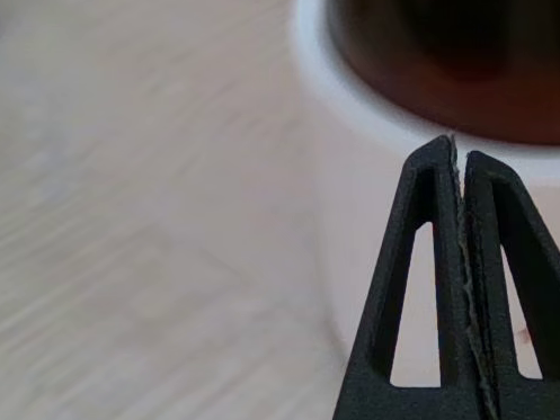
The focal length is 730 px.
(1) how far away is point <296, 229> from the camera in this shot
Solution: Roughly 55.5 centimetres
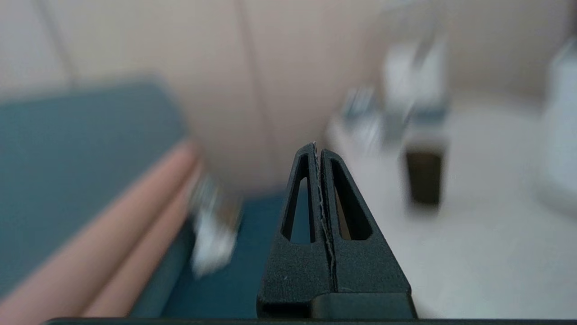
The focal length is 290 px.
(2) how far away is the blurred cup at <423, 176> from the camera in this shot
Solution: Roughly 50.3 centimetres
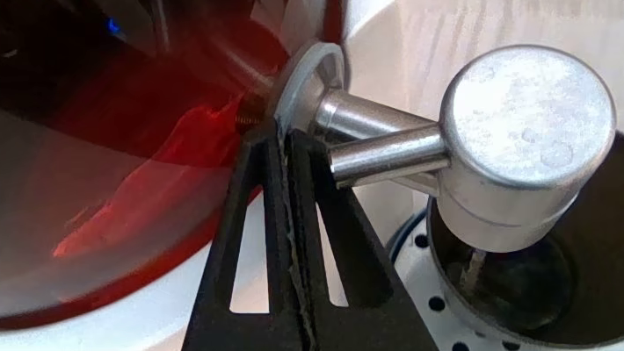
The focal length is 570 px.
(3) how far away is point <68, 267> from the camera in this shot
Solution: Roughly 11.3 centimetres
